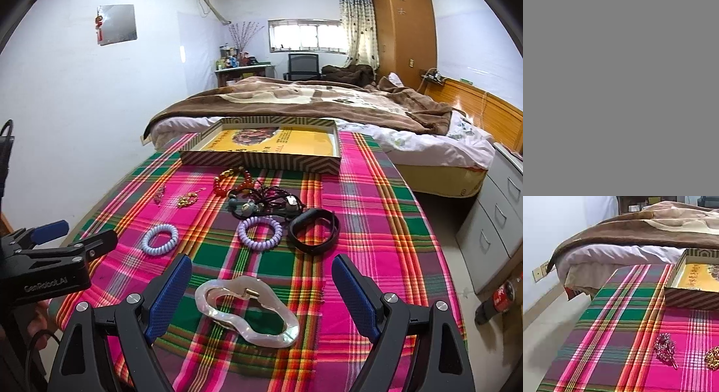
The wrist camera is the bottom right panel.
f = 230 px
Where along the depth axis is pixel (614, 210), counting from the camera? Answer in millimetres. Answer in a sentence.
Pixel (614, 210) sits 2624 millimetres from the camera.

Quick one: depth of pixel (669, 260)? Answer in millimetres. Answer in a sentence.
Pixel (669, 260) is at a depth of 785 millimetres.

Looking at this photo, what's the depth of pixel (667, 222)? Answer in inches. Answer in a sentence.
Pixel (667, 222) lies at roughly 43 inches from the camera.

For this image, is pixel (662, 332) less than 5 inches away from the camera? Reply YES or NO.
NO

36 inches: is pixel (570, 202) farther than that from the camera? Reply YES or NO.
YES

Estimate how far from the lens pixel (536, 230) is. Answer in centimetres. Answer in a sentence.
In camera coordinates, pixel (536, 230) has a depth of 156 centimetres.

